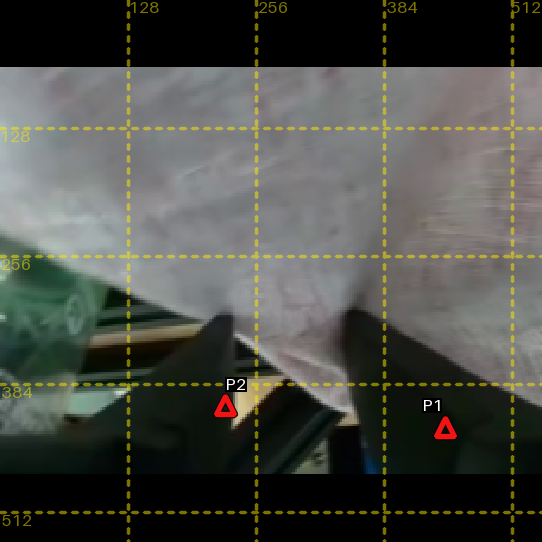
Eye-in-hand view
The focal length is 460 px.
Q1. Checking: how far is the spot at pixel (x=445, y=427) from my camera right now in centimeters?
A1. 7 centimeters

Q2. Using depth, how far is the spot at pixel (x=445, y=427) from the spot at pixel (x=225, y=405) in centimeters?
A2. 4 centimeters

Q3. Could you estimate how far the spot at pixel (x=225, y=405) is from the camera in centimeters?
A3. 9 centimeters

